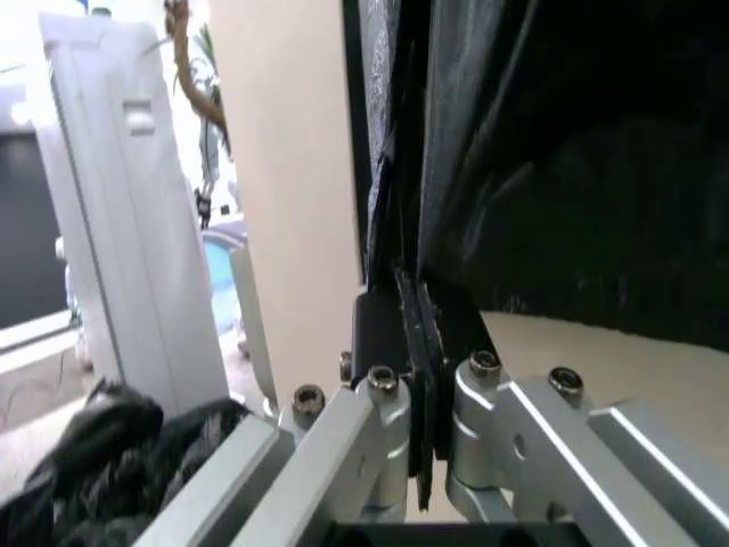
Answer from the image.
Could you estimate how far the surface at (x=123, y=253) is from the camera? 111.6 cm
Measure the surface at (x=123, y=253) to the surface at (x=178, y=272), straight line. 16.2 cm
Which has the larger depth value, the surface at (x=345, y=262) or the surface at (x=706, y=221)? the surface at (x=345, y=262)
